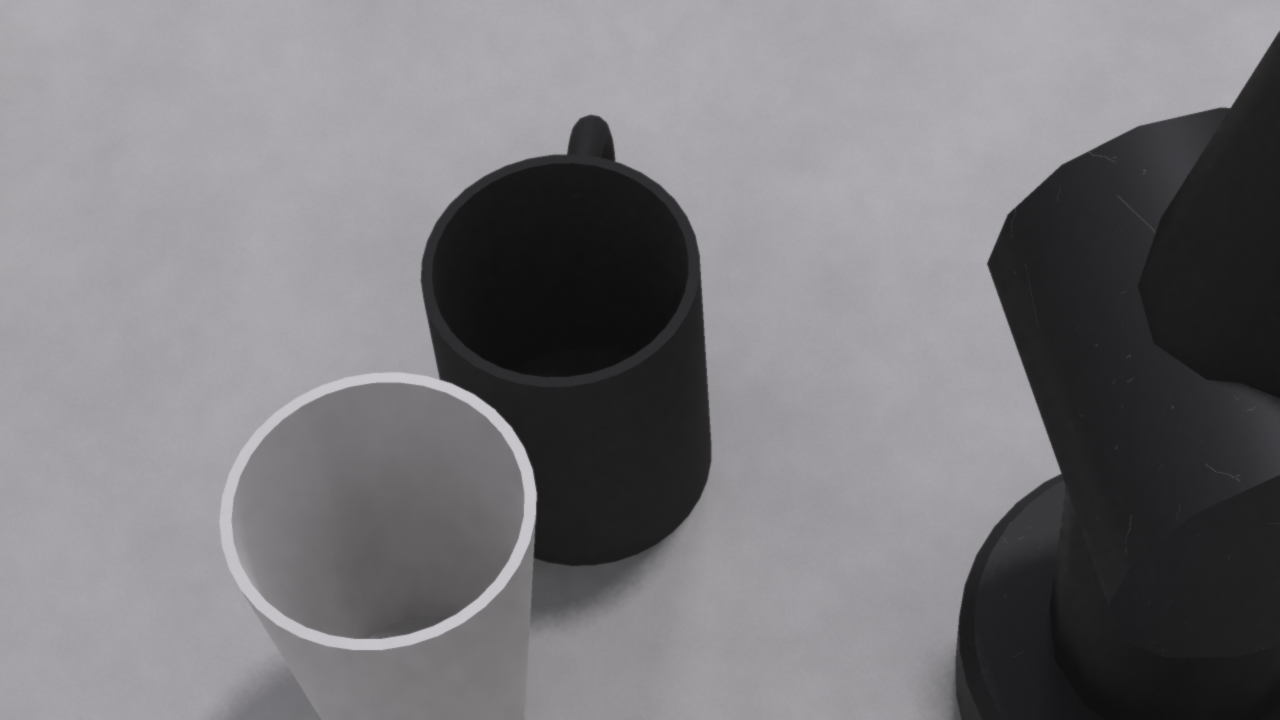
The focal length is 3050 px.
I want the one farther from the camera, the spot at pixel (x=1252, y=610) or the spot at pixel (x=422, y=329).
Looks like the spot at pixel (x=422, y=329).
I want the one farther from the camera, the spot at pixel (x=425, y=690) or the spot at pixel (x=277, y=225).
Looks like the spot at pixel (x=277, y=225).
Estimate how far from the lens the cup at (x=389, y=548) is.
The depth is 840 millimeters.
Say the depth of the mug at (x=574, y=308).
I'd say 895 millimeters.
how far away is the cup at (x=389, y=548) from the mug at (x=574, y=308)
Around 100 millimeters, point to point.
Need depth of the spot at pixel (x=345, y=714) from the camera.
Its depth is about 793 millimeters.
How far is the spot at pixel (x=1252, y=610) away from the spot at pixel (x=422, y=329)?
Close to 310 millimeters.
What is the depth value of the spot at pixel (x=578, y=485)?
Somewhere near 839 millimeters.
